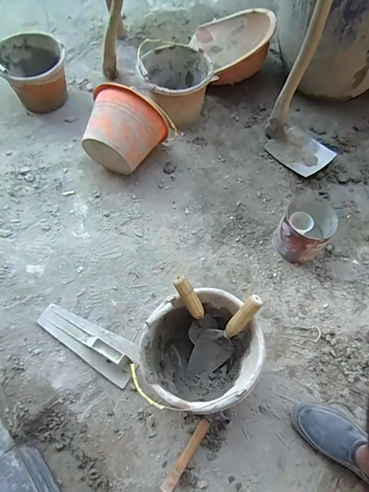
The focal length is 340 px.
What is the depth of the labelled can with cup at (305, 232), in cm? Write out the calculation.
Edges: (323, 198), (288, 261)
Actual size ~ 22.5 cm
Apparent size = sqrt((323 - 288)**2 + (261 - 198)**2) = 72 px
Depth = focal length * actual size / apparent size = 340 * 22.5 / 72 = 106.2 cm
